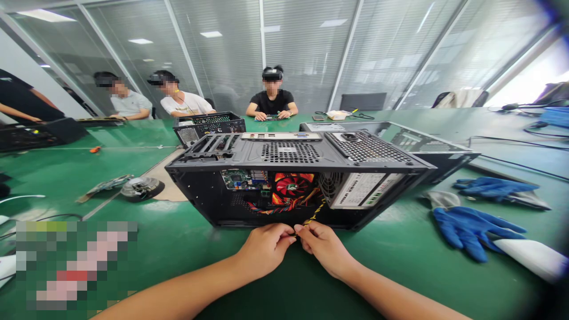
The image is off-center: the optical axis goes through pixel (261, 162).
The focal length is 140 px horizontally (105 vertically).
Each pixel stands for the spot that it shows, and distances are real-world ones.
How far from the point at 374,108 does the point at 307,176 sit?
1.88 m

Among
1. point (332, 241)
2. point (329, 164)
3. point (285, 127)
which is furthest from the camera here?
point (285, 127)

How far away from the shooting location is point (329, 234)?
0.891 feet

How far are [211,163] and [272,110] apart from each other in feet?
4.96

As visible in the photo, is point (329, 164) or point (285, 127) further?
point (285, 127)

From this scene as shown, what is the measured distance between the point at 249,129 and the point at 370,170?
97.7 cm

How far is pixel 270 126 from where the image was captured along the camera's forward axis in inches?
47.12

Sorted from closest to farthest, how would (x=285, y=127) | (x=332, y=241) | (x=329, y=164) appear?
(x=329, y=164)
(x=332, y=241)
(x=285, y=127)

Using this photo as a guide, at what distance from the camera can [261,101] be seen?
1.44 m

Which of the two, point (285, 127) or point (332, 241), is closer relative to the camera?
point (332, 241)

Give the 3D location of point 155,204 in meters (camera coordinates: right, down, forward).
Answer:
(-0.333, 0.174, 0.440)

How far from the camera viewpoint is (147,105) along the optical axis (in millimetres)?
1779

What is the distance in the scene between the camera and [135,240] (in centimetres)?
35.7

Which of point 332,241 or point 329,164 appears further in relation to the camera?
point 332,241

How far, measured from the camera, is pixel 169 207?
0.43 metres

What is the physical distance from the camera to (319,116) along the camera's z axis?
1.20 metres

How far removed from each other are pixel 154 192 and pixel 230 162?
17.48 inches

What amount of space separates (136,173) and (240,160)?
69.5 centimetres

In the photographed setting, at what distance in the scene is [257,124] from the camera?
119.5 cm

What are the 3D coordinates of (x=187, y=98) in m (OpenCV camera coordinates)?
(-0.825, -0.973, 1.575)

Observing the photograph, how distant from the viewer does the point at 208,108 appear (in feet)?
5.29

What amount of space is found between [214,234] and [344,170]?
348mm

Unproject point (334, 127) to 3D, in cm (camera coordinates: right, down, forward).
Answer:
(32.4, -20.4, 60.9)
